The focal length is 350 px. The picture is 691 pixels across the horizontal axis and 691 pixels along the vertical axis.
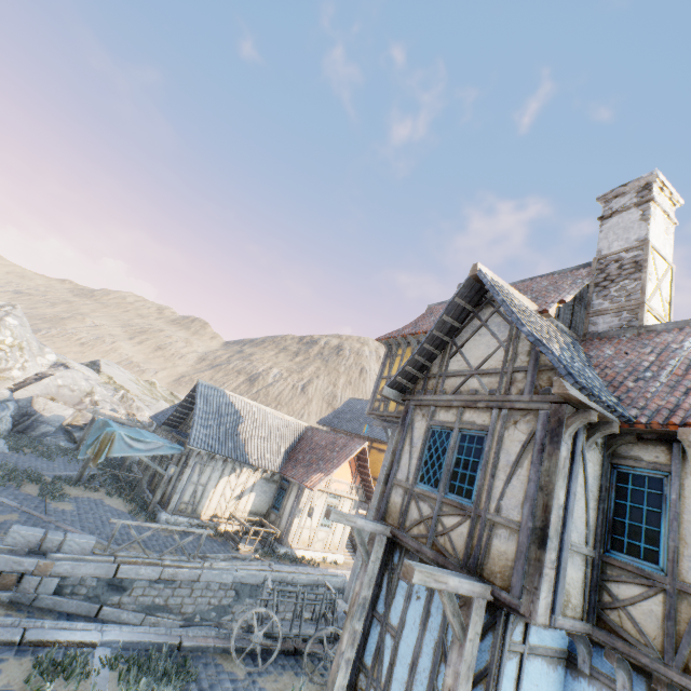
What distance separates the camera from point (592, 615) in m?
4.93

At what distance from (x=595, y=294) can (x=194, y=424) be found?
16.5m

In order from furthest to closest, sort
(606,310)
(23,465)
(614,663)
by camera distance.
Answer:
1. (23,465)
2. (606,310)
3. (614,663)

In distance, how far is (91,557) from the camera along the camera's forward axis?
1017cm

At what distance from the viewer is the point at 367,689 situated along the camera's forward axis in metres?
6.41

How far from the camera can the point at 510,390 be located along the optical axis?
643 centimetres

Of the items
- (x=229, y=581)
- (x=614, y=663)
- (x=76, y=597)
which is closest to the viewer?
(x=614, y=663)

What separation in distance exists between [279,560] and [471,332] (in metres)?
14.1

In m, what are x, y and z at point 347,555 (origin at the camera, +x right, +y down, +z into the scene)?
(0.09, 12.14, 19.97)

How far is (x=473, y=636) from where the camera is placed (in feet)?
16.0

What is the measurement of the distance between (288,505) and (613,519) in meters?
15.3

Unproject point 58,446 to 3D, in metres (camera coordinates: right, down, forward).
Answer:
(-17.53, 6.17, 21.12)

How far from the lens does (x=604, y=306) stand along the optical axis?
352 inches

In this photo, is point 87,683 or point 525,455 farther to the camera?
point 87,683

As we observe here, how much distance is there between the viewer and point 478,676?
4.94 m

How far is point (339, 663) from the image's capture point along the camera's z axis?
21.6ft

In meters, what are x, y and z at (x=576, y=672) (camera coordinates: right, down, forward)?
(3.53, 5.01, 5.30)

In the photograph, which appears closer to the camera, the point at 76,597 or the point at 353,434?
the point at 76,597

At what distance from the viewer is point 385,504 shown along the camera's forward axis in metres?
7.87

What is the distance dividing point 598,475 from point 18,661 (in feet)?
34.4

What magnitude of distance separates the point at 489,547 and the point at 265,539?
1435 centimetres

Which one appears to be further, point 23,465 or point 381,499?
point 23,465

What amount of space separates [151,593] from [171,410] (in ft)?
45.4
